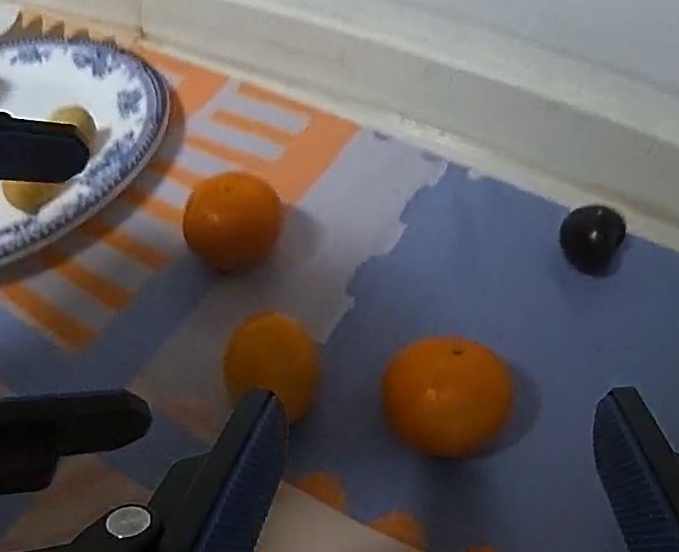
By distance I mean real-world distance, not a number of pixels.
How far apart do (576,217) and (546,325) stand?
52mm

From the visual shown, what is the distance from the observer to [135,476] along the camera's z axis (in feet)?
0.615

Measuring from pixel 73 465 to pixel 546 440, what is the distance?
0.159m

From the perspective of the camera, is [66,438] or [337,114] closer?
[66,438]

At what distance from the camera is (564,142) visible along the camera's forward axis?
296 millimetres

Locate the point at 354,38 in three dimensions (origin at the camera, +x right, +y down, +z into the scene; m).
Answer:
(0.006, -0.128, 0.321)

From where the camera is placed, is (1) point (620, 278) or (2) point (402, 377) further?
(1) point (620, 278)

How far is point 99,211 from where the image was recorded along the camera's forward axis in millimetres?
270

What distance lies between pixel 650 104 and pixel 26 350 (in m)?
0.299

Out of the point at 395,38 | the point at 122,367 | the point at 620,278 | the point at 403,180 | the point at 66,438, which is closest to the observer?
the point at 66,438

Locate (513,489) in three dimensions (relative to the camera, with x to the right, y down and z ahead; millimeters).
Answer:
(55, 70, 190)

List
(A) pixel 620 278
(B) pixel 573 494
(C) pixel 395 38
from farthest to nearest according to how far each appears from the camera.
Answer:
(C) pixel 395 38 → (A) pixel 620 278 → (B) pixel 573 494

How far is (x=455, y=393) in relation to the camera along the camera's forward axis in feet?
0.593

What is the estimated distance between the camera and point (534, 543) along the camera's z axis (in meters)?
0.177

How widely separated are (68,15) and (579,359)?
0.418 metres

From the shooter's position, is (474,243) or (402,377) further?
(474,243)

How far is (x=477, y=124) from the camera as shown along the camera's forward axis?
0.315m

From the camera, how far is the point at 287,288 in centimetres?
24.6

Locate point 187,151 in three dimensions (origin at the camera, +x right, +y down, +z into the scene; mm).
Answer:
(-77, -60, 301)

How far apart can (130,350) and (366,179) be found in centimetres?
13.6

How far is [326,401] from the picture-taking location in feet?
0.696

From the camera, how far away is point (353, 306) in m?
0.242

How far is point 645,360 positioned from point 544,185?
0.359 ft
